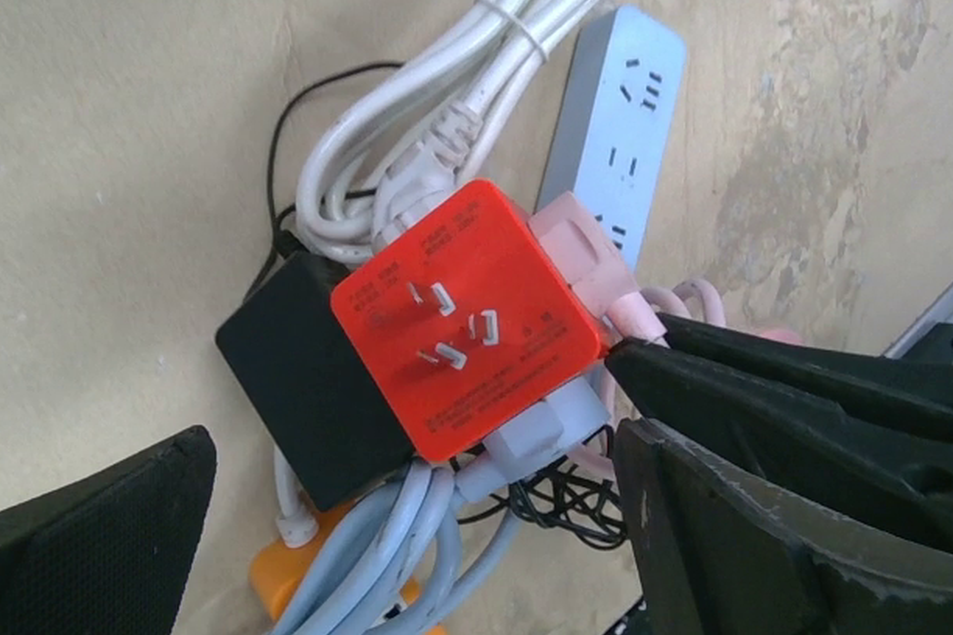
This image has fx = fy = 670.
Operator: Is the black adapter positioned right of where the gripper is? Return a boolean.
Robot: False
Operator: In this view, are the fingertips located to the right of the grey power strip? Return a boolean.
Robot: False
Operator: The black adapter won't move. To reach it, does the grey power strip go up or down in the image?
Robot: Down.
